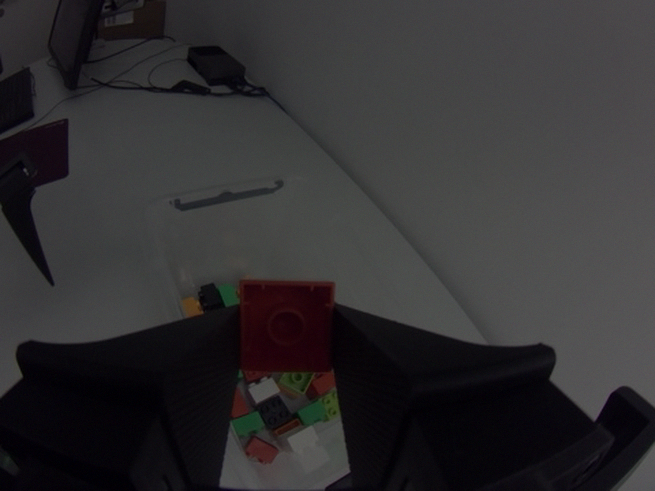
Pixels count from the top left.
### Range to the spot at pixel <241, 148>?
0.622 m

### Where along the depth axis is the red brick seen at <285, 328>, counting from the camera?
0.100 m

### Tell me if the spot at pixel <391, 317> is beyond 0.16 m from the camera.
yes

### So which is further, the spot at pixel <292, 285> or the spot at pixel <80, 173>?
the spot at pixel <80, 173>

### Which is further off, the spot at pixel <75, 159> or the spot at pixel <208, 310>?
the spot at pixel <75, 159>

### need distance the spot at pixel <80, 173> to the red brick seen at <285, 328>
0.583 m

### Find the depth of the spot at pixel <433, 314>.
0.511 m

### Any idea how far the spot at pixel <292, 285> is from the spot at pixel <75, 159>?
0.629 m

